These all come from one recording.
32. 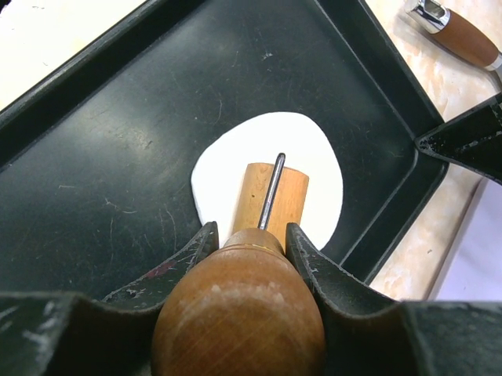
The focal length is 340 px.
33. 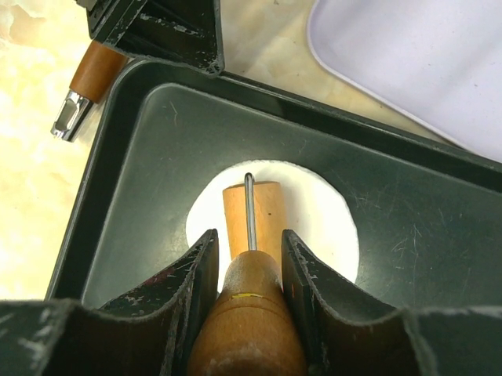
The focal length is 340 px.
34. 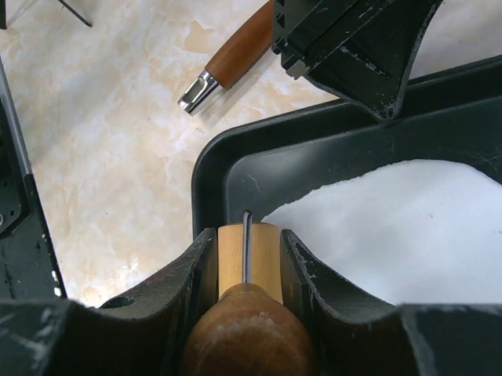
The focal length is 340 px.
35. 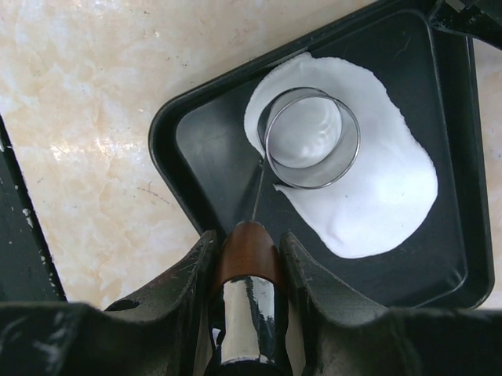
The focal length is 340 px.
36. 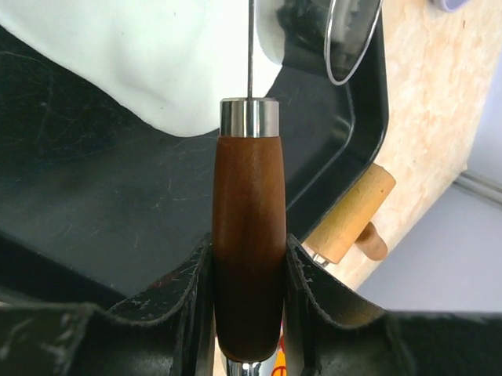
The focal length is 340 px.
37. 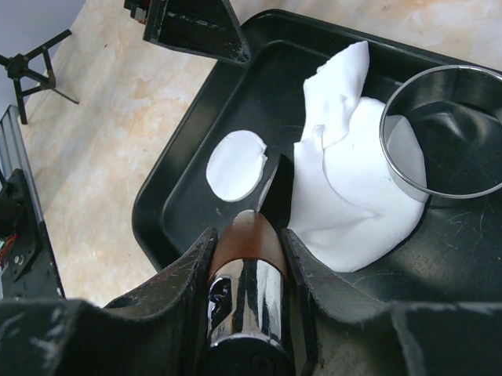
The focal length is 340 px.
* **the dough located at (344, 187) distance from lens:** 8.7 in
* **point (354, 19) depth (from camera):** 10.4 in
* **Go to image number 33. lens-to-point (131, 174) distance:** 10.6 in
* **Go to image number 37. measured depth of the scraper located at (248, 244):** 4.5 in
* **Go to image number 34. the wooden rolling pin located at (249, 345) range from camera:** 2.5 in
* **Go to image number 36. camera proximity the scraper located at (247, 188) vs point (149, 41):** the scraper located at (247, 188)
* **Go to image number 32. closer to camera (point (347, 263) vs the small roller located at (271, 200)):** the small roller located at (271, 200)
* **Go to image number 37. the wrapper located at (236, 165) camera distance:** 11.7 in
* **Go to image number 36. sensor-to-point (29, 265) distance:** 6.0 in
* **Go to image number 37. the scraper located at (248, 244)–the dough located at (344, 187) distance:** 4.9 in
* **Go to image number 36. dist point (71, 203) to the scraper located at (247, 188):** 3.8 in
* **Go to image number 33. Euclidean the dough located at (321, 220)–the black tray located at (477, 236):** 4.5 in
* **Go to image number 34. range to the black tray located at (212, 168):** 10.5 in
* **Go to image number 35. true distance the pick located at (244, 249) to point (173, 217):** 7.5 in
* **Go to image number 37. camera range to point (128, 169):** 15.6 in
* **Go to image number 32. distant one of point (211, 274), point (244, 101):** point (244, 101)
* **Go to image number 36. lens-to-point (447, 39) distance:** 12.8 in
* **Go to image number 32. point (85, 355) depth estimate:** 1.2 in
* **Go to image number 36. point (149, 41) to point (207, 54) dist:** 1.1 in
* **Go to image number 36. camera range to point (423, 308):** 20.5 in
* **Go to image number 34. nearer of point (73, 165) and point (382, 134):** point (382, 134)
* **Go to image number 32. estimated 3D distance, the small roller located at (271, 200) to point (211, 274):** 3.8 in
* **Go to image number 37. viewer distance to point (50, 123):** 22.4 in
